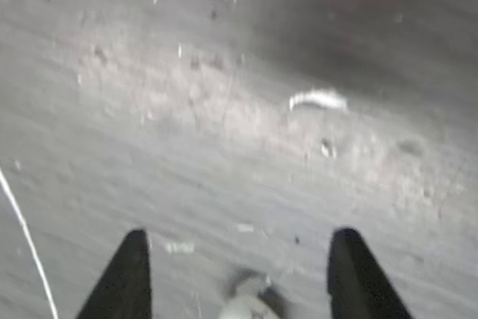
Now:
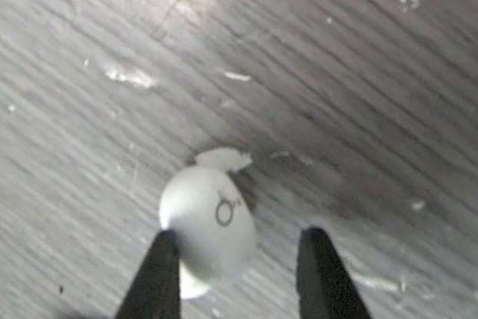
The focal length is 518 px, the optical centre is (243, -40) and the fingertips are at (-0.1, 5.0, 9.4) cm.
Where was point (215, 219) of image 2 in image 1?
out of view
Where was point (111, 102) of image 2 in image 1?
[173, 267]
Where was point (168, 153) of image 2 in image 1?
[217, 292]
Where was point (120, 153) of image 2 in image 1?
[186, 301]
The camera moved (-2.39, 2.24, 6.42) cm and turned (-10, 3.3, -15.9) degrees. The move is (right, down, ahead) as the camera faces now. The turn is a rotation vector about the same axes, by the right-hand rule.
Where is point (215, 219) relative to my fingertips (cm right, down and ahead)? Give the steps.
Same point in image 1: out of view, so can't triangulate
Estimated depth: about 9.5 cm
Right of the camera: about -0.5 cm
Down from the camera: about 4.5 cm
From the fingertips = (right, down, depth) - fingertips = (-0.5, 4.5, 9.5) - (-0.1, 5.0, 9.4) = (-0.4, -0.5, 0.1) cm
Would the fingertips close on that exact spot? yes
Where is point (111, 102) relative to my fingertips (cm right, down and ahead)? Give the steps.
Same point in image 1: (173, 267)
Lens distortion: small, but non-square pixels can throw off triangulation
Estimated depth: about 10.7 cm
Right of the camera = (x - centre x) * depth / focal length = (111 - 243) * 10.7 / 518 = -2.7 cm
Down from the camera = (y - centre y) * depth / focal length = (102 - (-40)) * 10.7 / 518 = 2.9 cm
From the fingertips = (right, down, depth) - fingertips = (-2.7, 2.9, 10.7) - (-0.1, 5.0, 9.4) = (-2.6, -2.1, 1.3) cm
Would the fingertips close on that exact spot? no
